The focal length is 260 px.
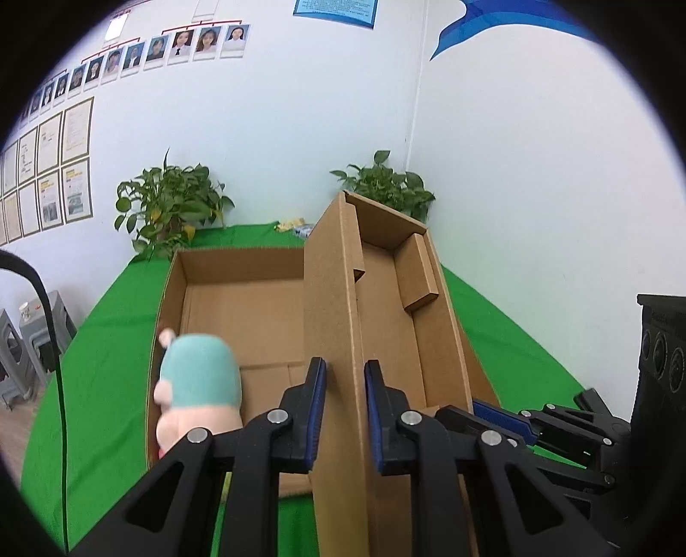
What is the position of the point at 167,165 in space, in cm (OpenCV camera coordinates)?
(-75.1, -56.1, 83.5)

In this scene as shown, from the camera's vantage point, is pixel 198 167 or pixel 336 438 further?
pixel 198 167

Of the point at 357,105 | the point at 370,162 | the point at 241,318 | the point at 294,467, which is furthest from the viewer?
the point at 370,162

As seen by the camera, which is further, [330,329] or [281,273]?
[281,273]

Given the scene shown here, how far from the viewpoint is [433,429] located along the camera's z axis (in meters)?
0.070

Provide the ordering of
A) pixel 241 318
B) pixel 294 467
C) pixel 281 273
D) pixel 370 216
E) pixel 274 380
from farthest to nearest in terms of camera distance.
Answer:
1. pixel 281 273
2. pixel 241 318
3. pixel 274 380
4. pixel 370 216
5. pixel 294 467

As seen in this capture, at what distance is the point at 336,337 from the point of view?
127 mm

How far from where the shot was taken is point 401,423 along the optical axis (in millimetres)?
75

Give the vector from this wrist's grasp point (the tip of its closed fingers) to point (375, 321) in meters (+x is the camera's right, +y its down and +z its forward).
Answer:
(0.021, -0.019, 0.046)

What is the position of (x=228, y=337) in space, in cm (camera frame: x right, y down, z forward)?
(-16.9, 5.9, 35.7)

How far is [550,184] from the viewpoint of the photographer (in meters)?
0.494

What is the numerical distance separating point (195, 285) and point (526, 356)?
733mm

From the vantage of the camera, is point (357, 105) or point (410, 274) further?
point (357, 105)

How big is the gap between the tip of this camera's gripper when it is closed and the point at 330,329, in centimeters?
2.0

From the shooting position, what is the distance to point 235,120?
0.839 m

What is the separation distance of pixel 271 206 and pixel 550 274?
1087 millimetres

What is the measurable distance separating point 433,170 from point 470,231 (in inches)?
13.37

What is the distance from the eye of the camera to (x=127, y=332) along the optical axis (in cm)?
41.4

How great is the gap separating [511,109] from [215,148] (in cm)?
110.4

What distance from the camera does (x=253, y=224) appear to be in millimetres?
1112

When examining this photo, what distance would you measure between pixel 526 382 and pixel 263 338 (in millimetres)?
532

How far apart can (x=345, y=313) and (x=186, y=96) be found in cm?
120.5

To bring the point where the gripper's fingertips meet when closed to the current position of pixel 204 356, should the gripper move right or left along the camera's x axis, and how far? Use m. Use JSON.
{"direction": "left", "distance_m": 0.147}

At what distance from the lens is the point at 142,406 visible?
0.290 meters

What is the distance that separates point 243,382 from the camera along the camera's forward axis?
315 millimetres

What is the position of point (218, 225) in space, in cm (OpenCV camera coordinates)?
(-54.7, -31.3, 102.7)

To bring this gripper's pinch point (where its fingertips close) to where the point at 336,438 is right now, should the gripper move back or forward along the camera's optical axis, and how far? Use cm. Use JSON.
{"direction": "back", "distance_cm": 2.2}
